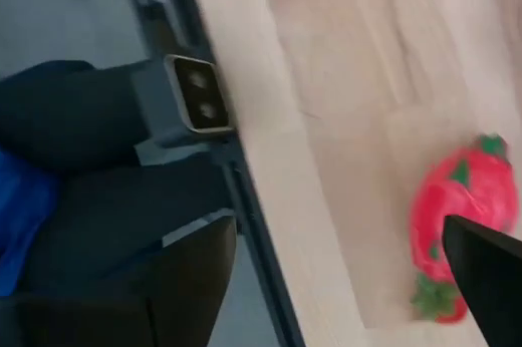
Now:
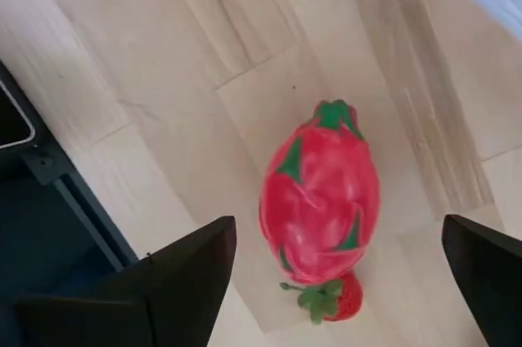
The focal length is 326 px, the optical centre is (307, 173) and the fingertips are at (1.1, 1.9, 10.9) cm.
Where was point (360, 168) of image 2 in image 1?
[510, 189]
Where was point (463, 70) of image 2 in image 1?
out of view
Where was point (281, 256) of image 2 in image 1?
[434, 246]
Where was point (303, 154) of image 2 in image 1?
[470, 169]
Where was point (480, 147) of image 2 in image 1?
out of view
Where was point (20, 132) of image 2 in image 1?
[220, 122]
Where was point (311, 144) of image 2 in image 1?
[476, 163]
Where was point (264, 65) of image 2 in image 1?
[428, 103]
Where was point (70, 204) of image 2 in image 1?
[230, 186]
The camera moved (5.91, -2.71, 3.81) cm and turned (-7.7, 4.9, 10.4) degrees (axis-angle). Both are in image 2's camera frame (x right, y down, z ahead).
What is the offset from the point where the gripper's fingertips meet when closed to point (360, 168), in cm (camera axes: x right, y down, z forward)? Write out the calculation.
In image 1: (510, 189)
Lens distortion: small
Corrected for the turn = (510, 189) rotated by (7.7, -4.9, -10.4) degrees = (471, 112)
Disparity in x = 471 - 360 = 111 px
Pixels from centre = 471 - 307 = 164 px
Depth = (focal length * move right - pixels from centre * move ahead) / disparity = (326 * 5.91 - 164 * 3.81) / 111 = (1926.66 - 624.84) / 111 = 1301.82 / 111 = 11.7 cm
Right of the camera = (x - centre x) * depth / focal length = (360 - 307) * 11.7 / 326 = 1.9 cm
Down from the camera = (y - centre y) * depth / focal length = (168 - 173) * 11.7 / 326 = -0.2 cm
Offset = (right, down, depth) - fingertips = (1.9, -0.2, 11.7) - (1.1, 1.9, 10.9) = (0.8, -2.1, 0.8) cm
Between the fingers? maybe
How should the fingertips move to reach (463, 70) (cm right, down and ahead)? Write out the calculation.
In image 1: out of view, so can't triangulate
Estimated depth: about 13.0 cm
Right of the camera = (x - centre x) * depth / focal length = (463 - 307) * 13.0 / 326 = 6.2 cm
Down from the camera = (y - centre y) * depth / focal length = (70 - 173) * 13.0 / 326 = -4.1 cm
Offset = (right, down, depth) - fingertips = (6.2, -4.1, 13.0) - (1.1, 1.9, 10.9) = (5.1, -6.0, 2.1) cm
Between the fingers? no
